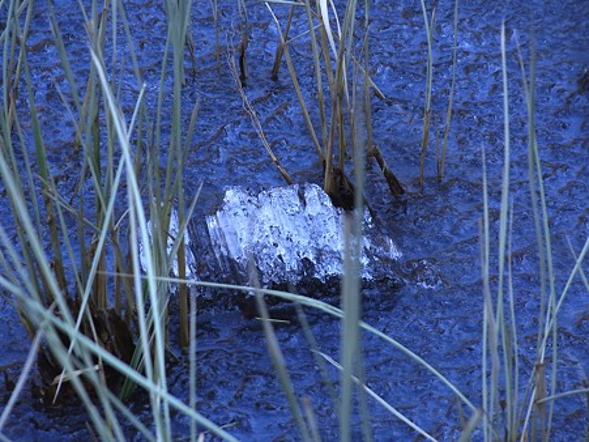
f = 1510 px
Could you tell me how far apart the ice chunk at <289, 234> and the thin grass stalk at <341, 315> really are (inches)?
About 13.6 inches.
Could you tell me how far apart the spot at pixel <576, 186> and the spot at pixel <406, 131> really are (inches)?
About 7.8 inches.
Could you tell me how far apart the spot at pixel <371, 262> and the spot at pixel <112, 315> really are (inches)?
About 11.5 inches.
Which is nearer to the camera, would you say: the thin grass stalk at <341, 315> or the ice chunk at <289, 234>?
It's the thin grass stalk.
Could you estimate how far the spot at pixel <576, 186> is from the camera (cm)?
Looks like 159.4 centimeters.
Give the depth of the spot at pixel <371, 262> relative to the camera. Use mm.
It's 1450 millimeters away.
